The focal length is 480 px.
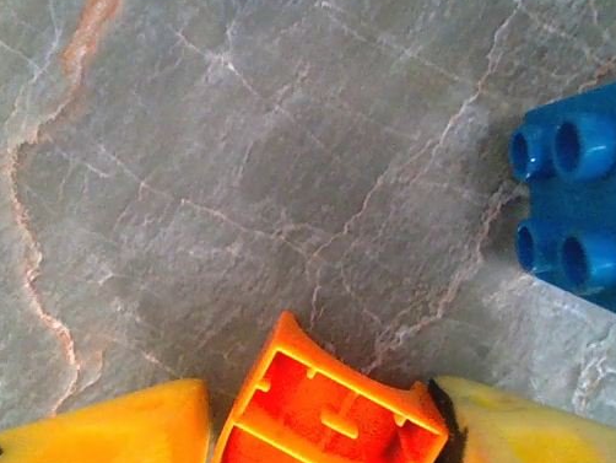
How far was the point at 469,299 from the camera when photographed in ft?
0.305

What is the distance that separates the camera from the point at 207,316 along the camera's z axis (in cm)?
9.4

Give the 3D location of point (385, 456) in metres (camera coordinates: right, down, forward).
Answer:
(0.013, 0.038, 0.081)

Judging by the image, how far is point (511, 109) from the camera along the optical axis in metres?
0.089

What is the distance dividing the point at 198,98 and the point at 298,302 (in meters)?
0.043

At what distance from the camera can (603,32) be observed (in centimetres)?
8.7

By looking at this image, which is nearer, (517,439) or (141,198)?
(517,439)

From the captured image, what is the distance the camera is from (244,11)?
0.289 feet

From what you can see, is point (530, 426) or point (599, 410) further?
point (599, 410)

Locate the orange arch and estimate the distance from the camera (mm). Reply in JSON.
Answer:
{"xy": [324, 445], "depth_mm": 80}

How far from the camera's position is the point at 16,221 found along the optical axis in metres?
0.093

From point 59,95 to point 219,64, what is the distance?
31 mm

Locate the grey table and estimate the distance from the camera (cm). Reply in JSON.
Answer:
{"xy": [225, 111], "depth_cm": 9.0}

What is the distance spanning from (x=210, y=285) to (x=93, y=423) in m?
0.031

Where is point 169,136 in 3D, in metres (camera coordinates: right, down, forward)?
(-0.026, -0.018, 0.091)

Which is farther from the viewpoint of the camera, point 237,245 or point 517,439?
point 237,245

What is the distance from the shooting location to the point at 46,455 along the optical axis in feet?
0.220

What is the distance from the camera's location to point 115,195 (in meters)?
0.092

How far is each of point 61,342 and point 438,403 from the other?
0.238 ft
